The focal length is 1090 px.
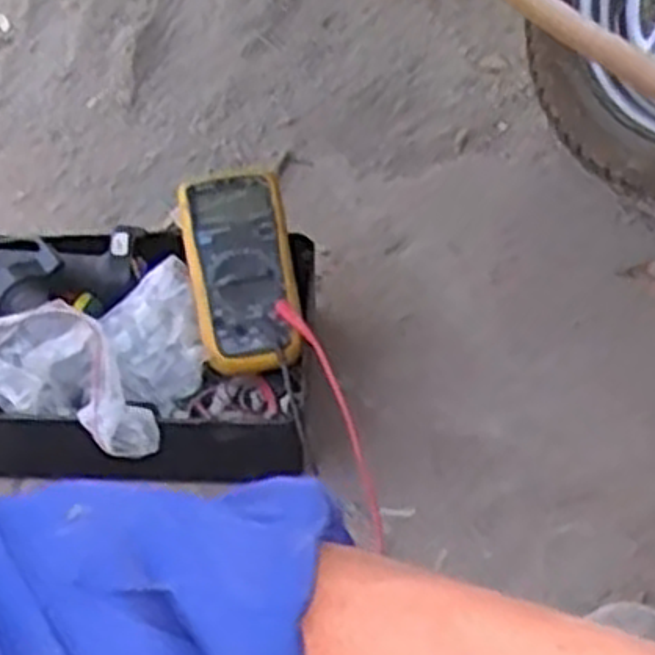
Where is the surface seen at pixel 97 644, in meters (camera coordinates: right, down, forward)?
(-0.053, 0.074, 0.254)

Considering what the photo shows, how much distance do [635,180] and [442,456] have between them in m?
0.361

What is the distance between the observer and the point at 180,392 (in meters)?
0.882

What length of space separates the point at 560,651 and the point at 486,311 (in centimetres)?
78.4

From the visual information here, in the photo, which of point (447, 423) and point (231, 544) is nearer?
point (231, 544)

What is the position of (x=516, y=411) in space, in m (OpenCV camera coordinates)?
(0.156, 0.069, 0.926)

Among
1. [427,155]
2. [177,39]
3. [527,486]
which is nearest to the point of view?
[527,486]

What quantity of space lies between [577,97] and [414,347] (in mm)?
322

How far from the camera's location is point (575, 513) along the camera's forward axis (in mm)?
850

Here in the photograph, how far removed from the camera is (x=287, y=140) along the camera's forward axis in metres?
1.220

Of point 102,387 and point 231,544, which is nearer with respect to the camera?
point 231,544

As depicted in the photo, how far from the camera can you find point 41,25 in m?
1.370

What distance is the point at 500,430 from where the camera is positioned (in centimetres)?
91.0

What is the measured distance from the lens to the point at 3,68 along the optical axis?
1315 mm

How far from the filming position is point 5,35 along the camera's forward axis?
1.362 meters

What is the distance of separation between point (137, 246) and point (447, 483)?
0.334 metres

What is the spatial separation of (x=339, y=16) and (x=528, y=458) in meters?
0.714

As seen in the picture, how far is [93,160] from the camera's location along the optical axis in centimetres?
119.6

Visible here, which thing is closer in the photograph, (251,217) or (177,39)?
(251,217)

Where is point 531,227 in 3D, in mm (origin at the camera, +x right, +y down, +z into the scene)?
(201, -99, 1093)

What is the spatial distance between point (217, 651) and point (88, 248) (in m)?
0.748

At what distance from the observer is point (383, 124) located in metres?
1.225

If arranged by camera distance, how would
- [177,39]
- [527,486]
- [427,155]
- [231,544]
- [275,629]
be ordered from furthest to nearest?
[177,39], [427,155], [527,486], [231,544], [275,629]
